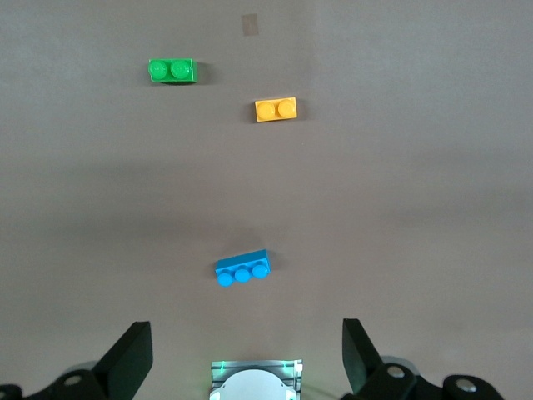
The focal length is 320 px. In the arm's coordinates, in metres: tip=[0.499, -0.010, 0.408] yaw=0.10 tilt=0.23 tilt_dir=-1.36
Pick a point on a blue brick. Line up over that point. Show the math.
Blue brick: at (242, 269)
Where the gripper would land: (256, 164)
Gap right in the image ≈ -0.030 m
Gap up in the image ≈ -0.177 m
Image right, in the arm's axes = (cos(yaw), sin(yaw)) = (cos(0.10), sin(0.10)) = (0.995, 0.100)
Image up, in the arm's axes = (-sin(yaw), cos(yaw)) = (-0.100, 0.995)
Move = gap right × image right + gap up × image up = -0.030 × (0.995, 0.100) + (-0.177) × (-0.100, 0.995) = (-0.012, -0.179) m
New position = tip + move = (0.499, -0.010) + (-0.012, -0.179) = (0.487, -0.189) m
Distance to move = √((-0.012)² + (-0.179)²) = 0.179 m
Lined up to begin with (within 0.02 m)? 0.179 ≥ 0.02, so no
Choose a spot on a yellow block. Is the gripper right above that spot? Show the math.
Yellow block: at (276, 109)
Where the gripper would land: (256, 164)
Gap right in the image ≈ 0.033 m
Gap up in the image ≈ 0.092 m
Image right, in the arm's axes = (cos(yaw), sin(yaw)) = (cos(0.10), sin(0.10)) = (0.995, 0.100)
Image up, in the arm's axes = (-sin(yaw), cos(yaw)) = (-0.100, 0.995)
Move = gap right × image right + gap up × image up = 0.033 × (0.995, 0.100) + 0.092 × (-0.100, 0.995) = (0.024, 0.095) m
New position = tip + move = (0.499, -0.010) + (0.024, 0.095) = (0.523, 0.085) m
Distance to move = √(0.024² + 0.095²) = 0.098 m
Lined up (within 0.02 m)? 0.098 ≥ 0.02, so no
